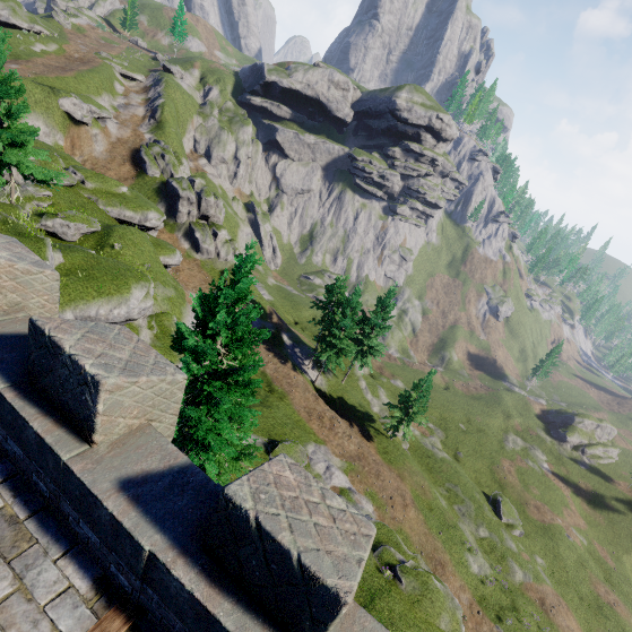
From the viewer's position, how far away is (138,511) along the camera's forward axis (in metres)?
3.66

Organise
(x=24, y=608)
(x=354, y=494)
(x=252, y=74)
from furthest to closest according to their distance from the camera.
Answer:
(x=252, y=74) > (x=354, y=494) > (x=24, y=608)

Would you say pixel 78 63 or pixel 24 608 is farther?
pixel 78 63

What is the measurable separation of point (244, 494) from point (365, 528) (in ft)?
4.72

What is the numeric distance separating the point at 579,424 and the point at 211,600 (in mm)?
83225

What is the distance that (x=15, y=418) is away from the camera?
13.8ft

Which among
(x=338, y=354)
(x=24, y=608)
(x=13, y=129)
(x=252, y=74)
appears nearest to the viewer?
(x=24, y=608)

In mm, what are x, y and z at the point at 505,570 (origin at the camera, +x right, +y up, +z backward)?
(18436, -24686, -34919)

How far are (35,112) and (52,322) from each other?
2249 inches

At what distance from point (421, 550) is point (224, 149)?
226 ft

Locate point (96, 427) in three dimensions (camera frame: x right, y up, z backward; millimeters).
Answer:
(-2370, -1211, -3941)

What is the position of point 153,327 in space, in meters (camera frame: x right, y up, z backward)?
(-11.44, -0.80, -25.59)

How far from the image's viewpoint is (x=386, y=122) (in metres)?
77.3

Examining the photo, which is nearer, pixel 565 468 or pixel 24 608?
pixel 24 608

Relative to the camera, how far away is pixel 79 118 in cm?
4681

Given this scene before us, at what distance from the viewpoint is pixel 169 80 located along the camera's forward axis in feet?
213

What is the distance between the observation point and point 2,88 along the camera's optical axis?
18.2 meters

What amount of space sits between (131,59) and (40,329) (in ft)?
298

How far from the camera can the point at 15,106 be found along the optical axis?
19.0 meters

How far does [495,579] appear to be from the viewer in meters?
31.9

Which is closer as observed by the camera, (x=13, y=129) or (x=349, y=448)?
(x=13, y=129)

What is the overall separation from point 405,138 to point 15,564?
87878 mm

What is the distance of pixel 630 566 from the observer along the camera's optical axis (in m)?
48.6
